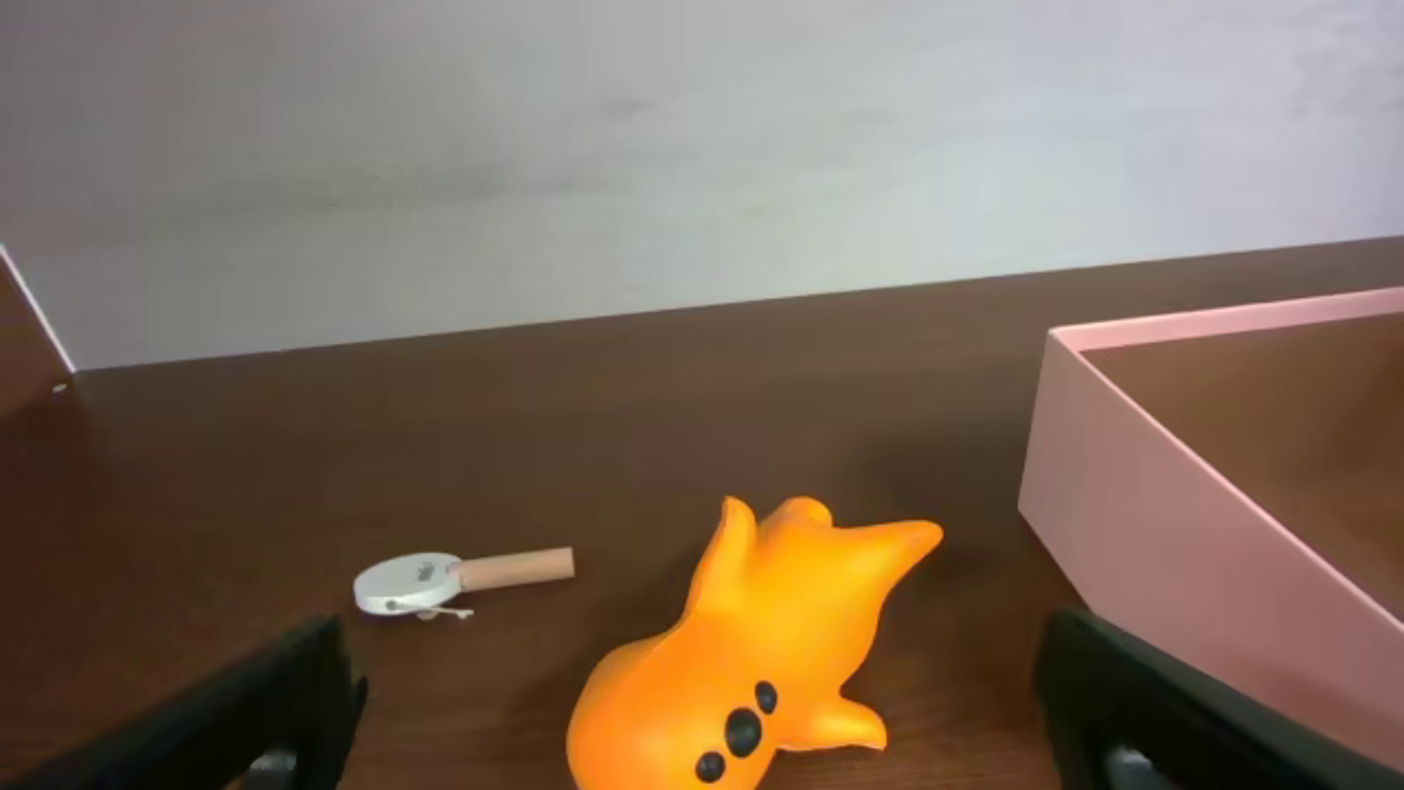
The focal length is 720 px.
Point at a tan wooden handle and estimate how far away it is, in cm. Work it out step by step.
Position in the image: (534, 567)
Edges: (460, 577), (573, 561)
Size in the image = √((573 - 460)² + (577 - 561)²) = 114 px
Physical size ≈ 5.3 cm
Distance = focal length × physical size / size in the image = 720 × 5.3 / 114 = 33.5 cm
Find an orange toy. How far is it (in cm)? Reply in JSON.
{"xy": [709, 694], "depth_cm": 21.4}
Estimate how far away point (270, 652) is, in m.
0.080
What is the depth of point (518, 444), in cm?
45.9
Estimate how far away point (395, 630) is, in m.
0.329
